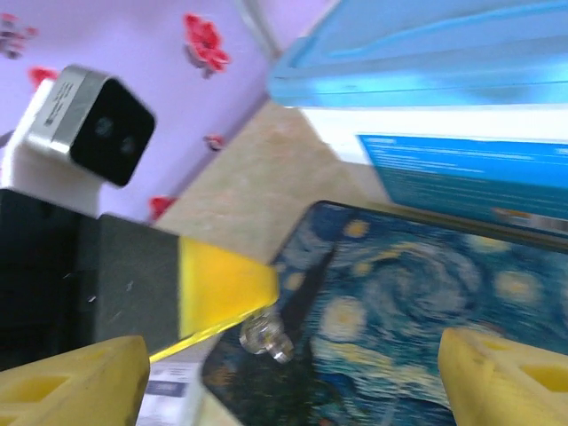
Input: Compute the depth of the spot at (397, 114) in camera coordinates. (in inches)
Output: It's 9.4 in away.
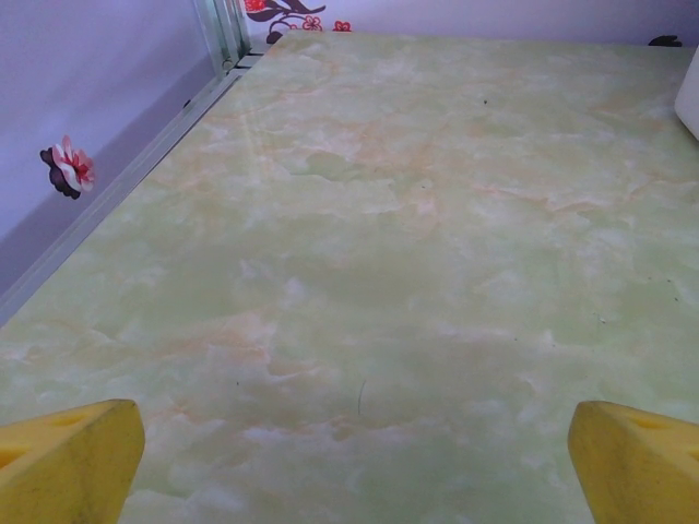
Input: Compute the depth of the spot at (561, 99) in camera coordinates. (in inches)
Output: It's 12.1 in away.
